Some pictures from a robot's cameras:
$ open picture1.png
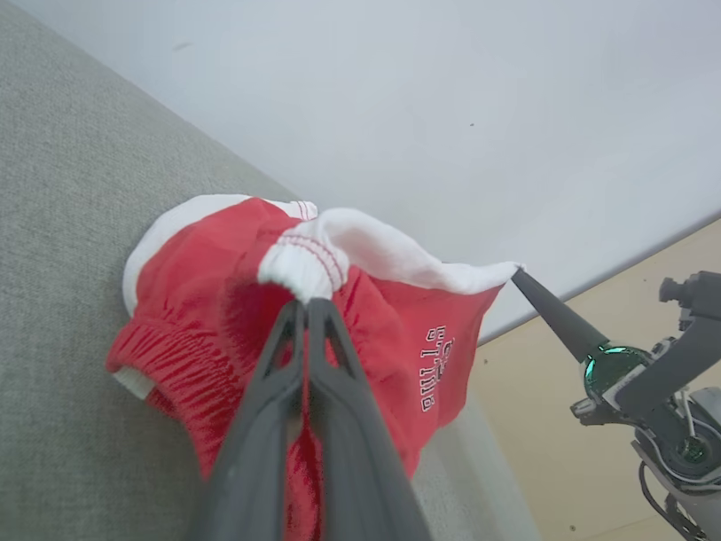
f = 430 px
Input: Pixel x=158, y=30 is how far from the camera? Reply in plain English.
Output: Somewhere near 42.1 centimeters.
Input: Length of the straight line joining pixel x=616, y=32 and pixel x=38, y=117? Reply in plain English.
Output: I'd say 73.5 centimeters.
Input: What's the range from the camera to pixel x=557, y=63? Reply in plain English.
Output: The camera is 66.9 centimeters from pixel x=557, y=63.
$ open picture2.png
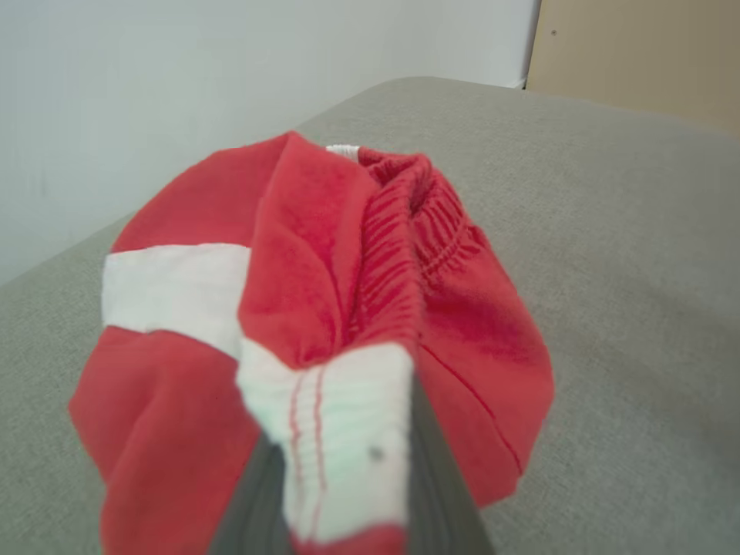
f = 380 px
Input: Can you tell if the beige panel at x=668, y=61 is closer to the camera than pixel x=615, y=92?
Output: yep
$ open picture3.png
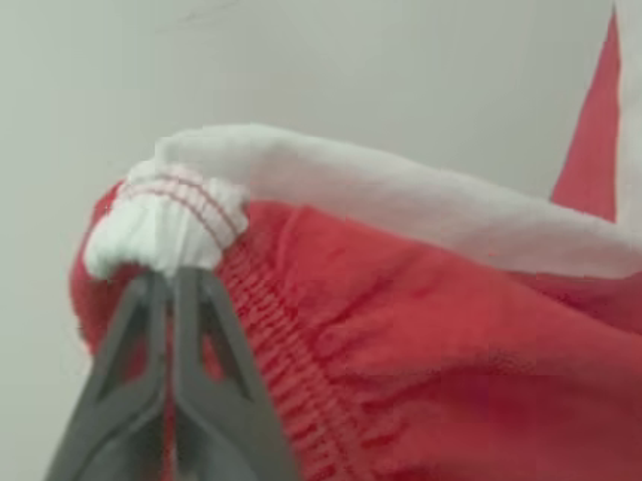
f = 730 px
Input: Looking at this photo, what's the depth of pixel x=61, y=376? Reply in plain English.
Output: About 40.4 centimeters.
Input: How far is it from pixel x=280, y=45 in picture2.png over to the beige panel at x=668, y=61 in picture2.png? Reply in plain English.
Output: ~92.7 centimeters
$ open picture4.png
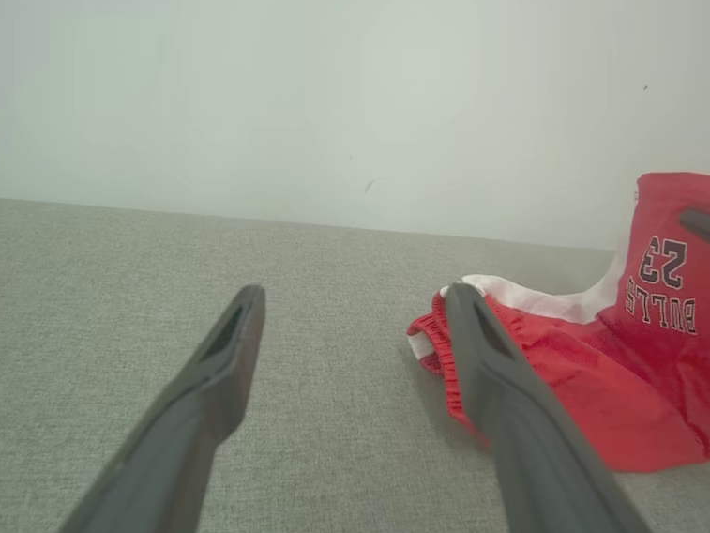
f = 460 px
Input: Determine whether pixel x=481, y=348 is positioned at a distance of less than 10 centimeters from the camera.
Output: yep
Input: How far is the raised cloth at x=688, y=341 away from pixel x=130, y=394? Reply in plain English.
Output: Around 33.8 centimeters.
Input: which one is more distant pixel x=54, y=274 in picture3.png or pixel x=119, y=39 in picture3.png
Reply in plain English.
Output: Pixel x=119, y=39 in picture3.png lies farther out.
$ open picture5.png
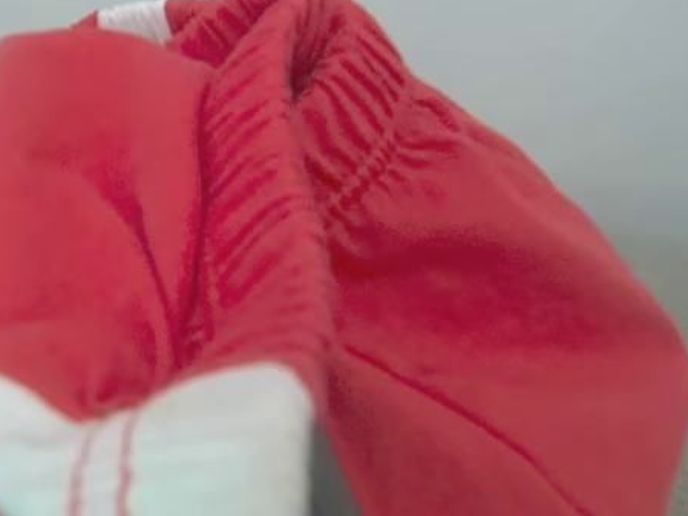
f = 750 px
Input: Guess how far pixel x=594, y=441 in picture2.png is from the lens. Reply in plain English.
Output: Pixel x=594, y=441 in picture2.png sits about 16.6 centimeters away.
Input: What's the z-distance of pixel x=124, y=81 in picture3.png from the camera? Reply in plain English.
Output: Approximately 47.2 centimeters.
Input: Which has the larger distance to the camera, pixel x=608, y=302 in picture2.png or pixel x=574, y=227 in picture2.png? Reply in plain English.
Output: The farther one is pixel x=574, y=227 in picture2.png.
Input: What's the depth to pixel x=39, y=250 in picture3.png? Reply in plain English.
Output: Looks like 41.0 centimeters.
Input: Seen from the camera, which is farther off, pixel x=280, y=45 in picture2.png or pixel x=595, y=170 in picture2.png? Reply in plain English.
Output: The farther one is pixel x=280, y=45 in picture2.png.
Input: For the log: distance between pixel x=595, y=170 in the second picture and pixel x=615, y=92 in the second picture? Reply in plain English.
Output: Just about 97.8 centimeters.
